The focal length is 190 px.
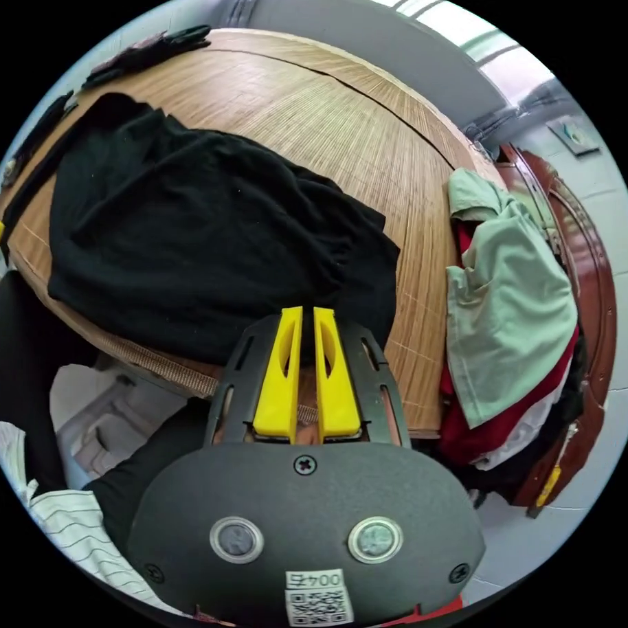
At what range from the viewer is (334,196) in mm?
213

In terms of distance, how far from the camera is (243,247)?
179mm

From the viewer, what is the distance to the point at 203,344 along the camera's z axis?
154 millimetres

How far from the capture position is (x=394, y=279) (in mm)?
238

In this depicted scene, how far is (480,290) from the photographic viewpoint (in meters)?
0.245

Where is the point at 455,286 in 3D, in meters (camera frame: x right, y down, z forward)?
(0.263, -0.051, 0.297)

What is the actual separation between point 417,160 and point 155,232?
57.6cm

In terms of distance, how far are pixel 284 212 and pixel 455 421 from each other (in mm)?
436

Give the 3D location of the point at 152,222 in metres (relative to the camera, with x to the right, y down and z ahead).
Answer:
(-0.162, -0.093, 0.138)

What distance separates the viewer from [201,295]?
159 mm

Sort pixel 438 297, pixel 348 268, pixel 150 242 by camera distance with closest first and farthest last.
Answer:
pixel 150 242
pixel 348 268
pixel 438 297

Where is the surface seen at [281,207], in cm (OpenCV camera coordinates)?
(-3.7, -12.3, 20.0)

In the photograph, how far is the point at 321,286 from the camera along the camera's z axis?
0.206m

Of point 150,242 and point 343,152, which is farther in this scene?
point 343,152

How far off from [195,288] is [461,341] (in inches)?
15.00

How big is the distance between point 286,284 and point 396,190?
0.295 metres

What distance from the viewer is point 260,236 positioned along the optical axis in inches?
7.37

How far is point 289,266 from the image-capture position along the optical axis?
197 millimetres

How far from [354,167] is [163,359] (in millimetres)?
383

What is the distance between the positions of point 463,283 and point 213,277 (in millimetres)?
384

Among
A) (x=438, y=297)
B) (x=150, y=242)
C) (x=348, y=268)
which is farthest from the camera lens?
(x=438, y=297)

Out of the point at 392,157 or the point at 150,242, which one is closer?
the point at 150,242
